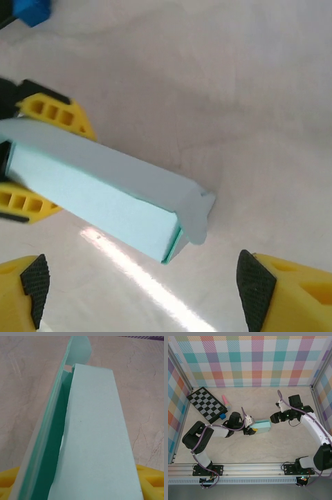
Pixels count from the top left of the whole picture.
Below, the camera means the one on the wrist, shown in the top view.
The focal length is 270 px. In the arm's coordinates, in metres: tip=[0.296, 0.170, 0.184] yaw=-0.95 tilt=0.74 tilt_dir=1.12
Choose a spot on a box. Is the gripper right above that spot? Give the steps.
Box: at (100, 197)
Where the gripper would land: (220, 234)
Error right in the image ≈ -0.060 m
Error up in the image ≈ 0.031 m
Image right, in the arm's axes = (cos(yaw), sin(yaw)) = (cos(-0.95), sin(-0.95)) = (0.582, -0.813)
Image up, in the arm's axes = (-sin(yaw), cos(yaw)) = (0.813, 0.582)
Move = error right · image right + error up · image up = -0.060 · (0.582, -0.813) + 0.031 · (0.813, 0.582) = (-0.010, 0.067) m
New position = tip + move = (0.296, 0.170) + (-0.010, 0.067) = (0.286, 0.237) m
Distance to move = √((-0.010)² + 0.067²) = 0.068 m
Lined up (within 0.02 m)? 0.068 ≥ 0.02, so no
